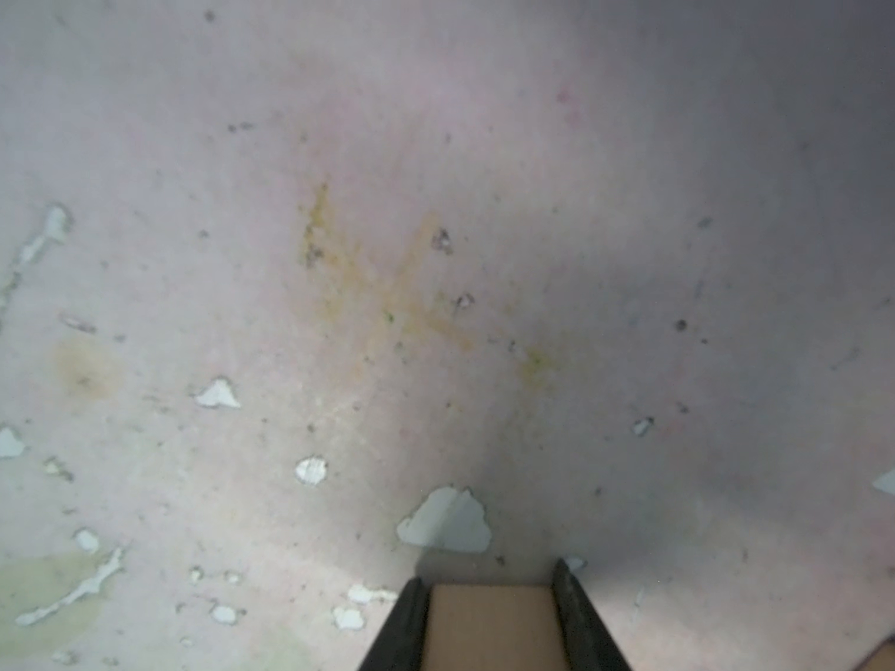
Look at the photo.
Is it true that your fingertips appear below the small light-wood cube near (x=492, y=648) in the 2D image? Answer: no
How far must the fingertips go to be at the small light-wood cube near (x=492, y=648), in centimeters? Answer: 1.9
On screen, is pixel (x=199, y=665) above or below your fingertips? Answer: below
